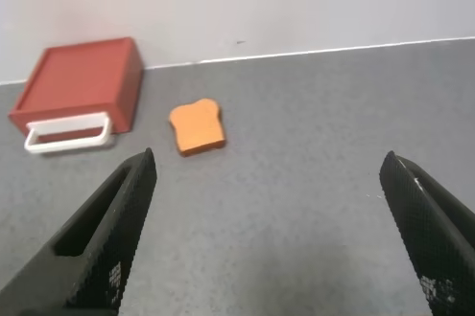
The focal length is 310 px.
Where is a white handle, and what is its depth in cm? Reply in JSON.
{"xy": [61, 124], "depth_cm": 56.2}
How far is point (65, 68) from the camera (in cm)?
62.4
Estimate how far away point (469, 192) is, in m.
0.452
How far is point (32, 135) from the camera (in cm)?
55.8
